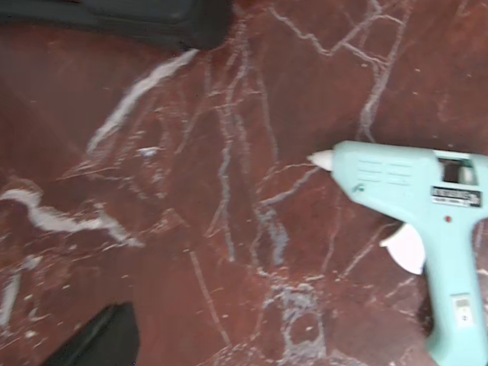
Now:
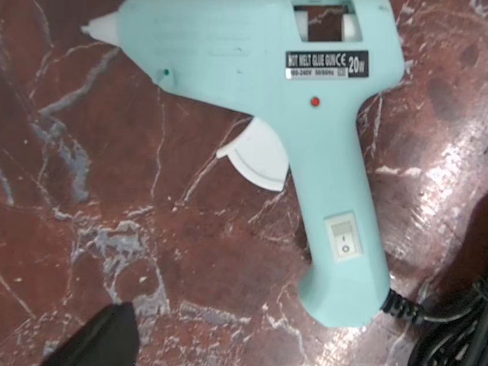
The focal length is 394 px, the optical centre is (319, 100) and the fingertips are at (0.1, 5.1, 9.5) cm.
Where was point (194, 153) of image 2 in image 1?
[354, 243]
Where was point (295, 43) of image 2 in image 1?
[438, 182]
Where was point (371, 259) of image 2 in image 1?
[480, 329]
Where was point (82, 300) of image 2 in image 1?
[265, 338]
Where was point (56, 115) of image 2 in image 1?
[271, 205]
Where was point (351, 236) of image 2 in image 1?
[468, 309]
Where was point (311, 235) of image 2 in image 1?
[439, 306]
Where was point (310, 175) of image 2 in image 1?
[442, 265]
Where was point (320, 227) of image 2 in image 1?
[447, 301]
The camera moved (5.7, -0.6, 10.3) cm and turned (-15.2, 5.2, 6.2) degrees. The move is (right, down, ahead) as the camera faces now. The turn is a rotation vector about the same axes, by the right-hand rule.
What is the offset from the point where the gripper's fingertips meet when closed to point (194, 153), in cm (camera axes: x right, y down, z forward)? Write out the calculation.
In image 1: (354, 243)
Lens distortion: small
Without the rotation = (354, 243) rotated by (15.2, -5.2, -6.2) degrees = (326, 130)
Parallax in x = 326 - 194 = 132 px
Pixels from centre = 326 - 319 = 7 px
Depth = (focal length * move right - pixels from centre * move ahead) / parallax = (394 * 5.7 - 7 * 10.3) / 132 = (2245.8 - 72.1) / 132 = 2173.7 / 132 = 16.5 cm
Right of the camera = (x - centre x) * depth / focal length = (194 - 319) * 16.5 / 394 = -5.2 cm
Down from the camera = (y - centre y) * depth / focal length = (153 - 100) * 16.5 / 394 = 2.2 cm
From the fingertips = (right, down, depth) - fingertips = (-5.2, 2.2, 16.5) - (0.1, 5.1, 9.5) = (-5.3, -2.9, 7.0) cm
Between the fingers? no
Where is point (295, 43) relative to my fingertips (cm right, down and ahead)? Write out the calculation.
In image 1: (438, 182)
Lens distortion: small
Without the rotation = (438, 182) rotated by (15.2, -5.2, -6.2) degrees = (401, 65)
Parallax in x = 401 - 295 = 106 px
Pixels from centre = 401 - 319 = 82 px
Depth = (focal length * move right - pixels from centre * move ahead) / parallax = (394 * 5.7 - 82 * 10.3) / 106 = (2245.8 - 844.6) / 106 = 1401.2 / 106 = 13.2 cm
Right of the camera = (x - centre x) * depth / focal length = (295 - 319) * 13.2 / 394 = -0.8 cm
Down from the camera = (y - centre y) * depth / focal length = (43 - 100) * 13.2 / 394 = -1.9 cm
From the fingertips = (right, down, depth) - fingertips = (-0.8, -1.9, 13.2) - (0.1, 5.1, 9.5) = (-0.9, -7.0, 3.7) cm
Between the fingers? no
